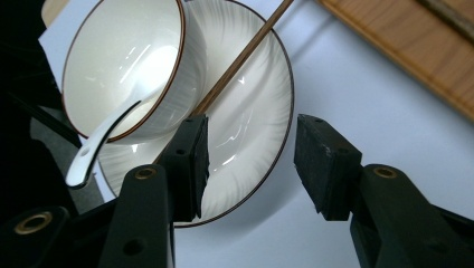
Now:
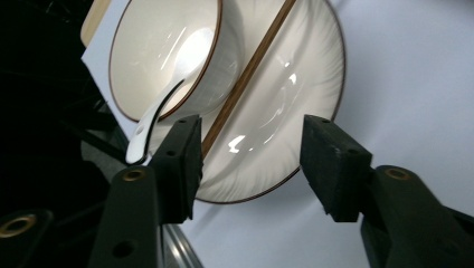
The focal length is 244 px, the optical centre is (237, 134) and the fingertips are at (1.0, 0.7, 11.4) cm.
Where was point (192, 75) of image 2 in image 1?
[150, 96]
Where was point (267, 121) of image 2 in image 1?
[222, 143]
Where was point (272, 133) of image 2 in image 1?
[232, 155]
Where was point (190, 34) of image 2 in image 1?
[154, 50]
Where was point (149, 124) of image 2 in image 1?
[96, 146]
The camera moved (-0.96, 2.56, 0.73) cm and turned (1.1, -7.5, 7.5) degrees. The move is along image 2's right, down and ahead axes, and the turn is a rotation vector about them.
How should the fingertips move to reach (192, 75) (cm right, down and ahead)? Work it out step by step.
Match in image 1: (150, 96)
Lens distortion: small
With the camera's turn undone = (150, 96) rotated by (-1.1, 7.5, -7.5) degrees = (181, 111)
Disparity in y = 111 - 75 = 36 px
Pixels from centre = 111 - 134 = -23 px
Depth = (focal length * move down - pixels from centre * move ahead) / disparity = (244 * 2.56 - (-23) * 0.73) / 36 = (624.64 - (-16.79)) / 36 = 641.43 / 36 = 17.8 cm
Right of the camera = (x - centre x) * depth / focal length = (192 - 237) * 17.8 / 244 = -3.3 cm
Down from the camera = (y - centre y) * depth / focal length = (75 - 134) * 17.8 / 244 = -4.3 cm
From the fingertips = (right, down, depth) - fingertips = (-3.3, -4.3, 17.8) - (1.0, 0.7, 11.4) = (-4.3, -5.0, 6.4) cm
If I closed now, would that point be between the fingertips? no
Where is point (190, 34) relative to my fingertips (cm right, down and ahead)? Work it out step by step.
Match in image 1: (154, 50)
Lens distortion: small
With the camera's turn undone = (154, 50) rotated by (-1.1, 7.5, -7.5) degrees = (179, 67)
Disparity in y = 67 - 34 = 33 px
Pixels from centre = 67 - 134 = -67 px
Depth = (focal length * move down - pixels from centre * move ahead) / disparity = (244 * 2.56 - (-67) * 0.73) / 33 = (624.64 - (-48.91)) / 33 = 673.55 / 33 = 20.4 cm
Right of the camera = (x - centre x) * depth / focal length = (190 - 237) * 20.4 / 244 = -3.9 cm
Down from the camera = (y - centre y) * depth / focal length = (34 - 134) * 20.4 / 244 = -8.4 cm
From the fingertips = (right, down, depth) - fingertips = (-3.9, -8.4, 20.4) - (1.0, 0.7, 11.4) = (-4.9, -9.1, 9.0) cm
If I closed now, would that point be between the fingertips? no
